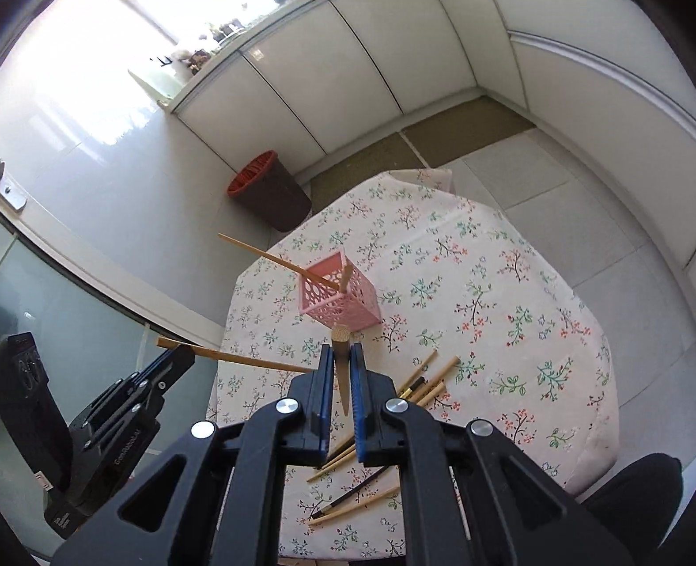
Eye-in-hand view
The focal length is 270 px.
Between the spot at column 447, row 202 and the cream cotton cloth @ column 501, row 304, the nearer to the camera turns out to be the cream cotton cloth @ column 501, row 304.
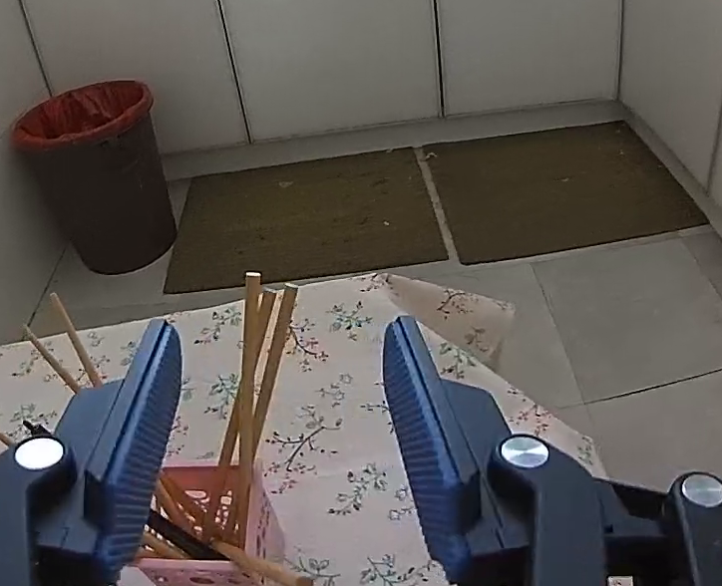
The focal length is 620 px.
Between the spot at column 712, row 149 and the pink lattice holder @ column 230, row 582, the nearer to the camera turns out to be the pink lattice holder @ column 230, row 582.
